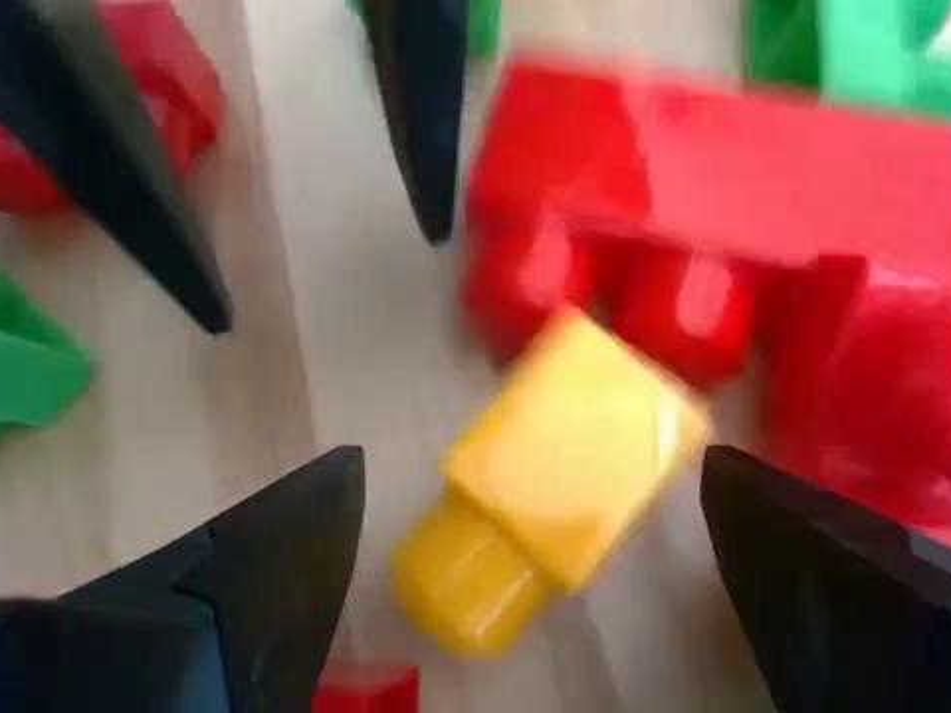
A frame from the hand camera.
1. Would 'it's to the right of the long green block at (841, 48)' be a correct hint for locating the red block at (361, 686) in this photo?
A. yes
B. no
B. no
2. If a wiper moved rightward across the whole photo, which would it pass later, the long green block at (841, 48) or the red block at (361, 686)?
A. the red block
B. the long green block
B. the long green block
